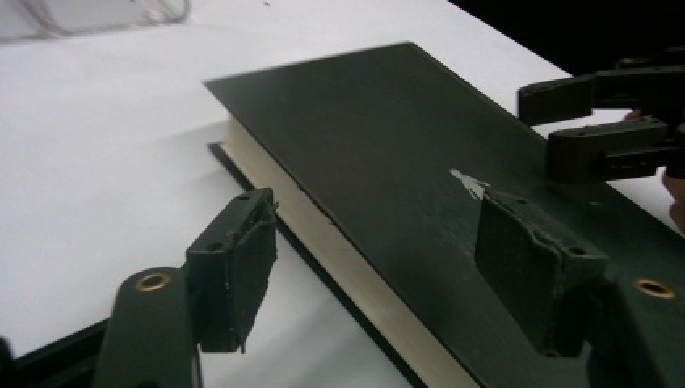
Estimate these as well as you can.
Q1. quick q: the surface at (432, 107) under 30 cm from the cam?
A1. yes

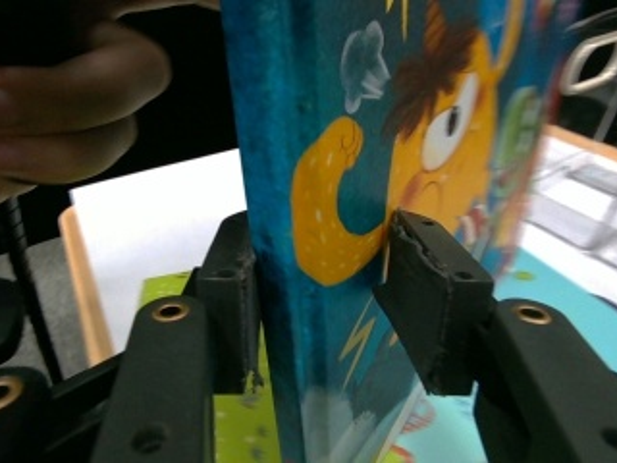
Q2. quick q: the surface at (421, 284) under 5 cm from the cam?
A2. no

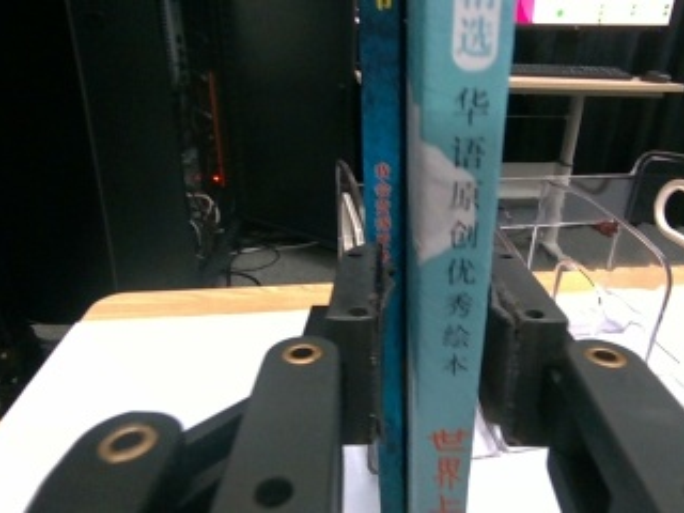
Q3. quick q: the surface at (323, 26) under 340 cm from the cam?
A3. yes

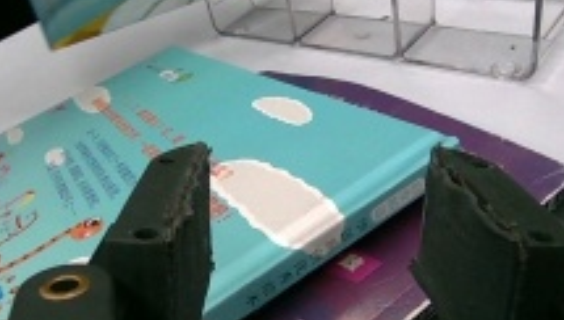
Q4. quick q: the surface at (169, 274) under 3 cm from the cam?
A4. no

